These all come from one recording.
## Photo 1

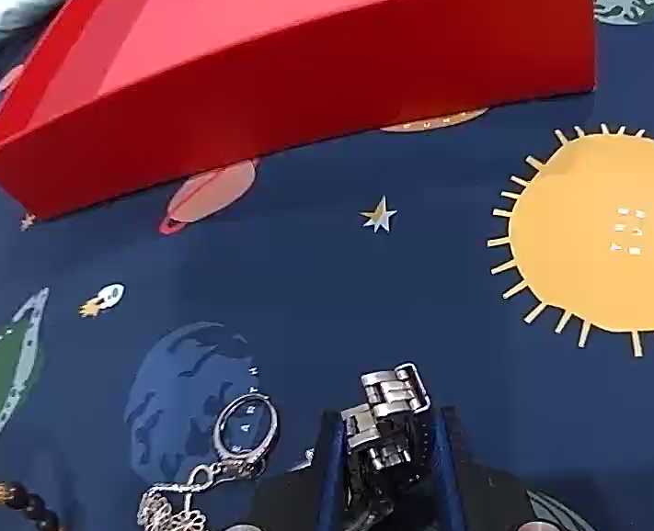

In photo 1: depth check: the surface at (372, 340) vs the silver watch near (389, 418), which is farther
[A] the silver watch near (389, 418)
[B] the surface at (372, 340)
B
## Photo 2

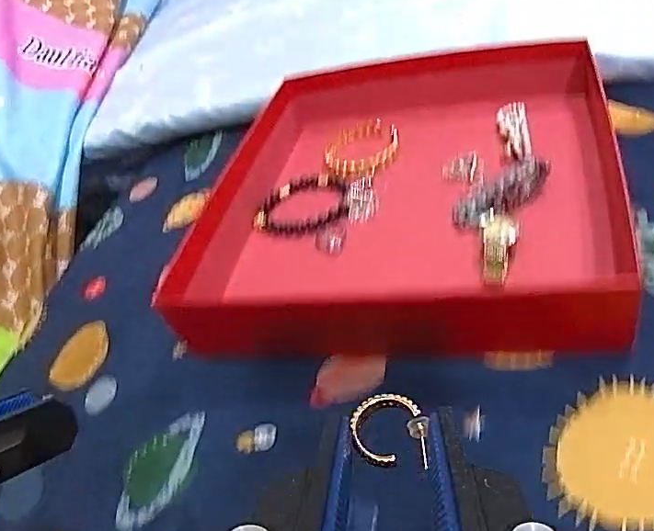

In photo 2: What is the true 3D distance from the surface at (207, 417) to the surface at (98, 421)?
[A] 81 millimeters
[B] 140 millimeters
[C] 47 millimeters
A
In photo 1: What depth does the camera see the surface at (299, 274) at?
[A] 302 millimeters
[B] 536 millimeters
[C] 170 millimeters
C
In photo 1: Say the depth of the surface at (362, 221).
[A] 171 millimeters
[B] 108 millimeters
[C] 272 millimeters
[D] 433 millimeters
A
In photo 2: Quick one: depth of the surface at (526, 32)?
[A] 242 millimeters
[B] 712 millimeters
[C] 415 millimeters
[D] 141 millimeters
C
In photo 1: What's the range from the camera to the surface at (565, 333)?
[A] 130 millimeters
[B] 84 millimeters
A
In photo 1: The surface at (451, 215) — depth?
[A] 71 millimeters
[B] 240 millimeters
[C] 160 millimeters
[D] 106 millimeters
C
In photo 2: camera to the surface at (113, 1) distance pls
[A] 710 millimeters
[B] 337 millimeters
A
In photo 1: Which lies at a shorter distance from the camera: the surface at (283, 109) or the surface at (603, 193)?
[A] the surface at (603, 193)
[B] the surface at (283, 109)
A
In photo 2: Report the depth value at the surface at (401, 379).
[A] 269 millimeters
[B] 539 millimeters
A
